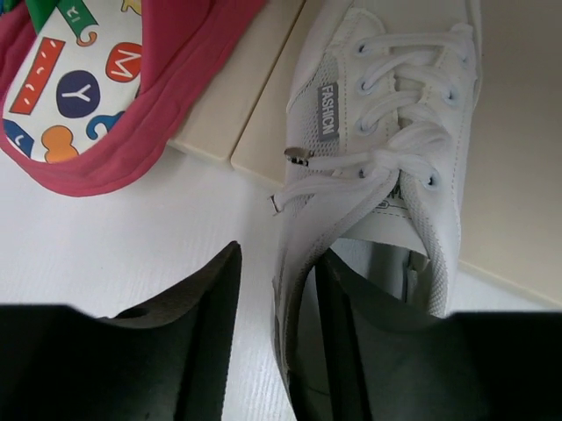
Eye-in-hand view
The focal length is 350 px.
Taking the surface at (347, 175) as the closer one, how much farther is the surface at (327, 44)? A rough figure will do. 29 mm.
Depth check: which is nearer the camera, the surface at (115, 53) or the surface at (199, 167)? The surface at (115, 53).
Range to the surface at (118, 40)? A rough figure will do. 176 mm.
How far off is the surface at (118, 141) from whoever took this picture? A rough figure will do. 173 mm.
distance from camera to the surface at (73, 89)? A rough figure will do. 173 mm.
